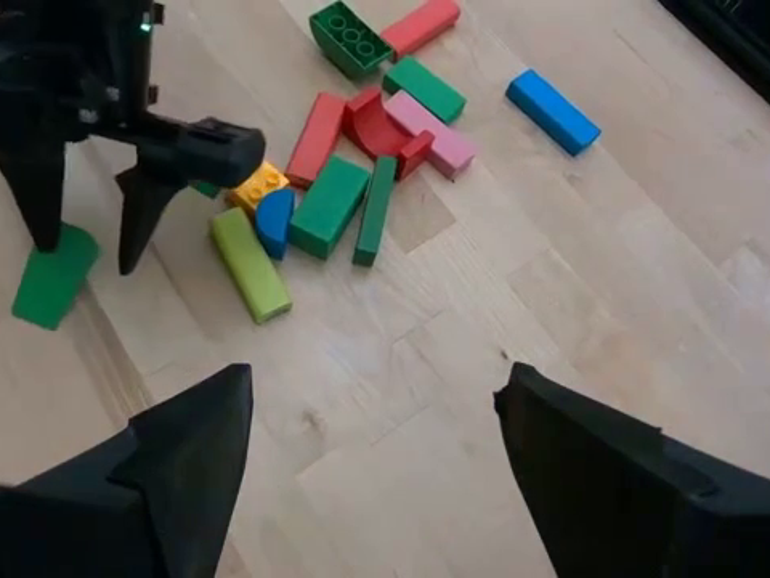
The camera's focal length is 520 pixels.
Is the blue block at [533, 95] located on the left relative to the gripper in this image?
nope
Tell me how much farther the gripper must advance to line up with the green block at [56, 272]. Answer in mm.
Estimated 213 mm.
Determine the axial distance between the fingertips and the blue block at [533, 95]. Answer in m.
Roughly 0.330 m.
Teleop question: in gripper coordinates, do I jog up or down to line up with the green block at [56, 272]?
Move the gripper down.
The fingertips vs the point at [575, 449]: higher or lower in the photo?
In the photo, the fingertips appear higher than the point at [575, 449].
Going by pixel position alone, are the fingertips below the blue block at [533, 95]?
Yep.
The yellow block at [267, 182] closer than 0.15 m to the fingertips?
nope
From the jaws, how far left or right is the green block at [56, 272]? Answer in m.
Probably 0.185 m left.
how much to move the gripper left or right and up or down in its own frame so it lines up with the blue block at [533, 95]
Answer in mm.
Shift 143 mm right and 58 mm up.
